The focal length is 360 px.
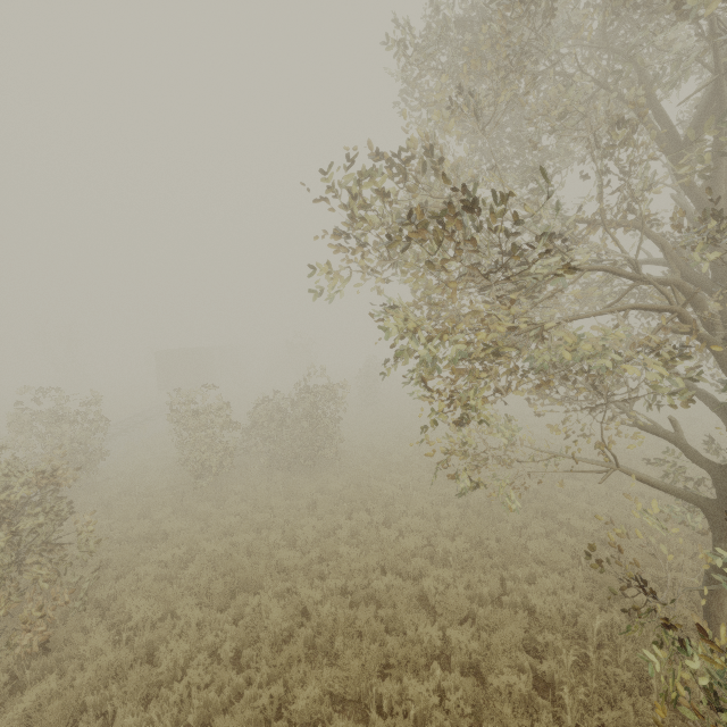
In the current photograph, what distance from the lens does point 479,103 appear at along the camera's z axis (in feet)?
15.9

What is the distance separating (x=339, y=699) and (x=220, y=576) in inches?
167

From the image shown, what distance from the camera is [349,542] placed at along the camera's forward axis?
35.0 ft

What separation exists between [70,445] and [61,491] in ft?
6.46

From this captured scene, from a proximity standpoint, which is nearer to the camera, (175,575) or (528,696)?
(528,696)

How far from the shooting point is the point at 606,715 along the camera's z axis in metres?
5.32

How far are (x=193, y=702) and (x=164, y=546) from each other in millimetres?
5150

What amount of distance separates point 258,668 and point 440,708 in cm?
339

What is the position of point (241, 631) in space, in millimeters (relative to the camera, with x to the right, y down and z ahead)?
(-2407, 5272, 7164)

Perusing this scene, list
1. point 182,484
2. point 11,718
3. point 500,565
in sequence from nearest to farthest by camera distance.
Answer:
point 11,718
point 500,565
point 182,484

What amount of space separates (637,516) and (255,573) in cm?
799

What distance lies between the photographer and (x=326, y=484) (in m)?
14.4

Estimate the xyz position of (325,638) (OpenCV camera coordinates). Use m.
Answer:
(-0.75, 5.41, 7.14)

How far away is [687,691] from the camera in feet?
13.6

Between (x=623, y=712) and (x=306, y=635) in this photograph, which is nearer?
(x=623, y=712)

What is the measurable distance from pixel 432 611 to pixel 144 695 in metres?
5.53

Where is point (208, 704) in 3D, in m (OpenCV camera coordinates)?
(-2.56, 5.64, 6.01)

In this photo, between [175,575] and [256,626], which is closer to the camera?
[256,626]

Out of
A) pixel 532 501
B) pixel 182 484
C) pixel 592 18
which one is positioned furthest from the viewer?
pixel 182 484

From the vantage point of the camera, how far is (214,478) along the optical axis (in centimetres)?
1395
